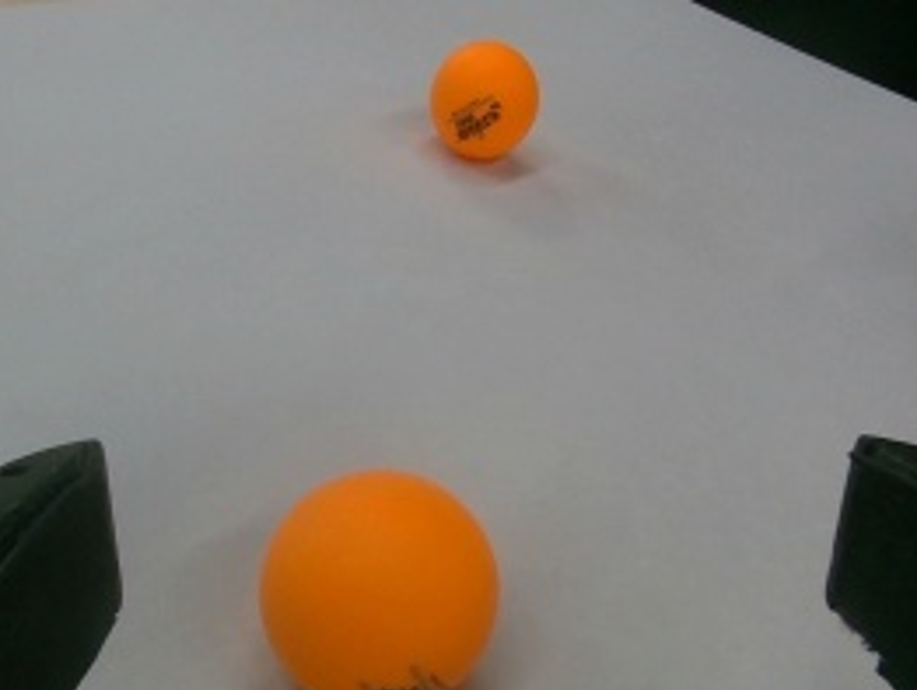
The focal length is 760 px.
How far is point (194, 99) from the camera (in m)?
0.288
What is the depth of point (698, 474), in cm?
19.0
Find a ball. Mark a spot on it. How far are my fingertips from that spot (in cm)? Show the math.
Where the fingertips would meet: pixel (461, 471), depth ≈ 11.4 cm
Ball: pixel (383, 569), depth ≈ 11.4 cm
Forward = object depth - fingertip depth = 11.4 - 11.4 = 0.0 cm
Right of the fingertips ≈ -1.2 cm
Down from the fingertips ≈ 1.5 cm
Straight-line distance = sqrt(forward^2 + right^2 + down^2) = sqrt(0.0^2 + (-1.2)^2 + 1.5^2) = 1.9 cm
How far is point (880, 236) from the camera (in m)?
0.298
